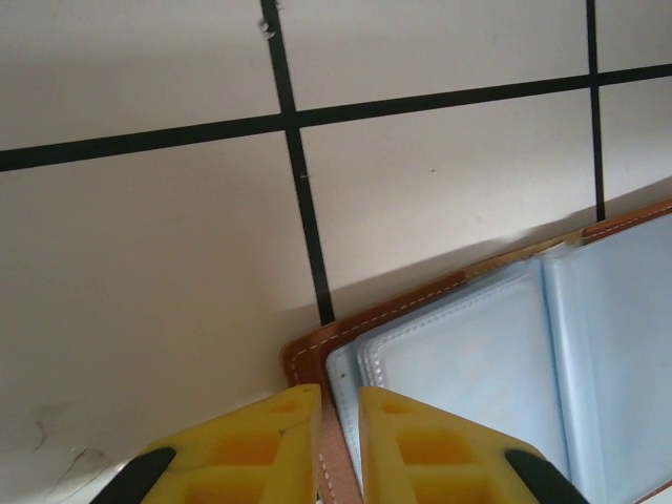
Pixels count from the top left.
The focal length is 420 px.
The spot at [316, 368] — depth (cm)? Approximately 10.2cm.
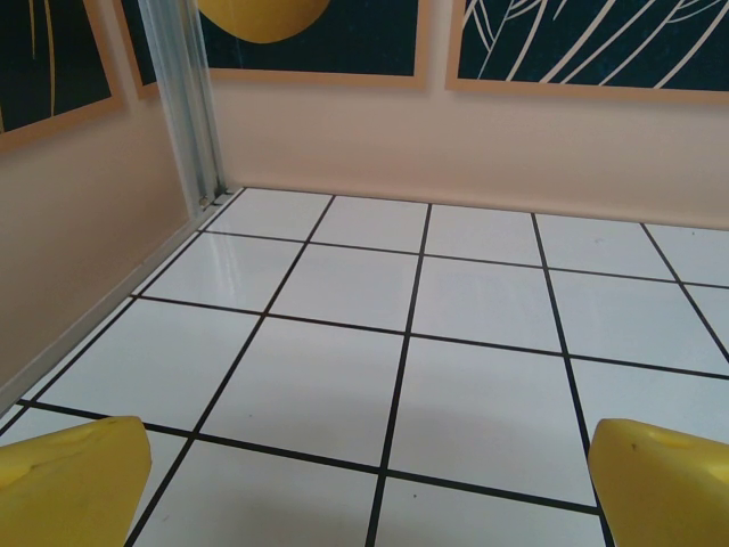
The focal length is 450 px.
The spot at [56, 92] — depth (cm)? Approximately 33.4cm.
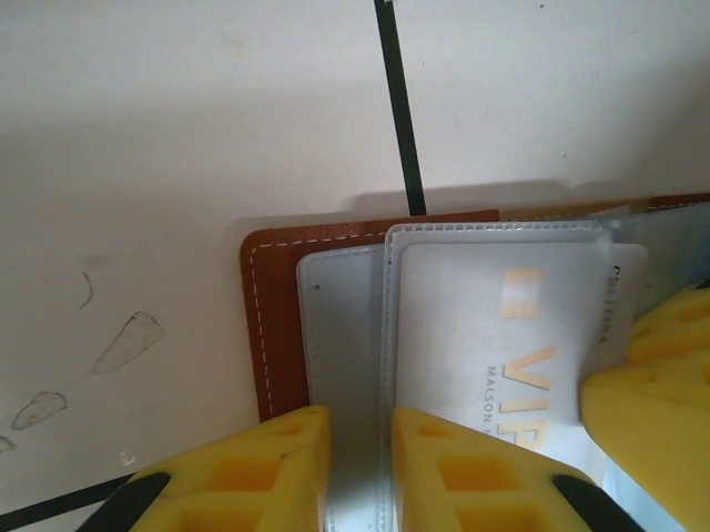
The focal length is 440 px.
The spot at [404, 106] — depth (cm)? Approximately 9.4cm.
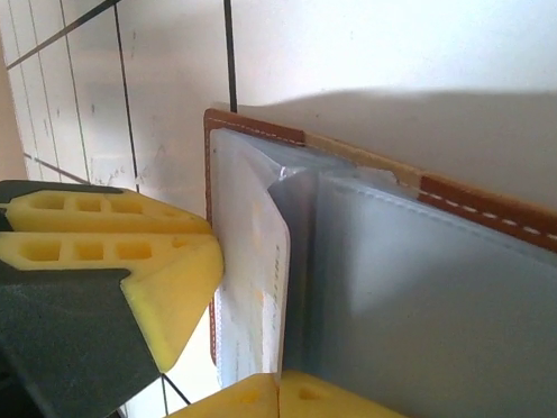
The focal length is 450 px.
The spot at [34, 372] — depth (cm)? Approximately 10.8cm.
